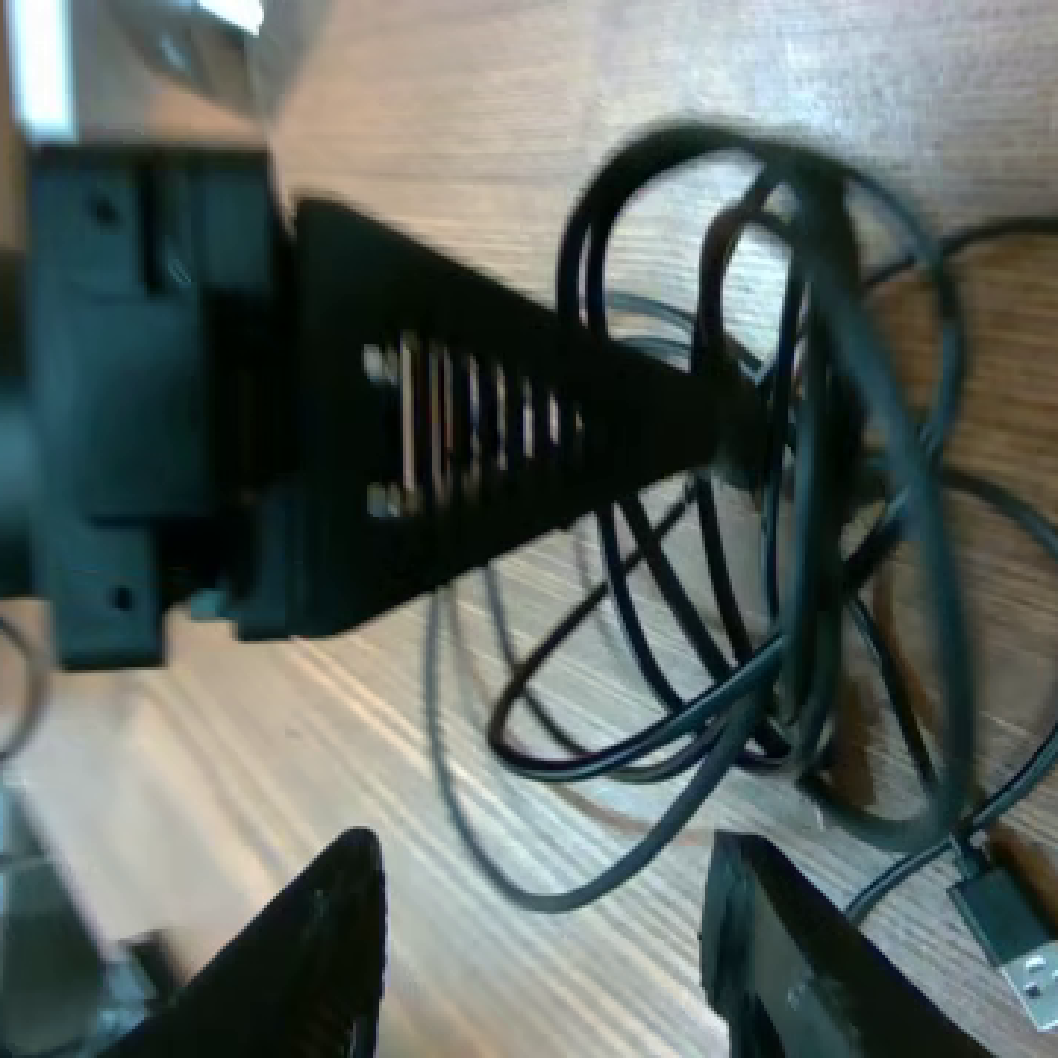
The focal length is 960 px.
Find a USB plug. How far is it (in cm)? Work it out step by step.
Location: (994, 900)
Edge pixels: (994, 965), (1054, 928)
Size in the image = √((1054 - 994)² + (965 - 928)²) = 70 px
Physical size ≈ 1.3 cm
Distance = focal length · physical size / size in the image = 960 · 1.3 / 70 = 17.8 cm
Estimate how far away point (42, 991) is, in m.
2.300
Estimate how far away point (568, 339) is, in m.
0.162
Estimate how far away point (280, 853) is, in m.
0.409
